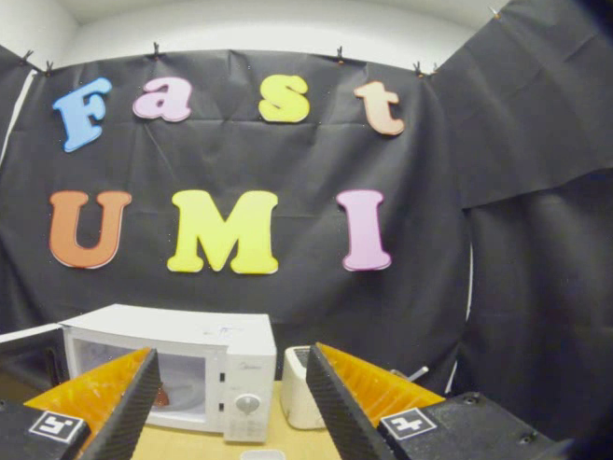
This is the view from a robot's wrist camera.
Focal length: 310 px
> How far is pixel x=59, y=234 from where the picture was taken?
74.7 cm.
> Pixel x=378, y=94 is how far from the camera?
113.9 cm.
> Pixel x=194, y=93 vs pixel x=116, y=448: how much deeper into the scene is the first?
94.7 cm.
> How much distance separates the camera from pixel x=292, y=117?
106.0 cm.
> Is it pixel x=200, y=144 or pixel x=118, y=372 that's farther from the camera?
Pixel x=200, y=144.
